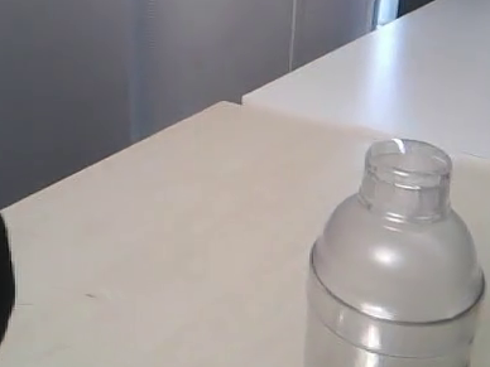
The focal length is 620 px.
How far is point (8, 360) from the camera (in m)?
0.458
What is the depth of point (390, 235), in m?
0.287
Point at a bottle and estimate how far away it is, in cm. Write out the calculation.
Location: (397, 283)
Edge pixels: (308, 279), (484, 284)
Span in the image = √((484 − 308)² + (284 − 279)²) = 176 px
Real span ≈ 8.4 cm
Distance from the camera = focal length × real span / span in the image = 620 × 8.4 / 176 = 29.6 cm
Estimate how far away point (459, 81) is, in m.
1.035
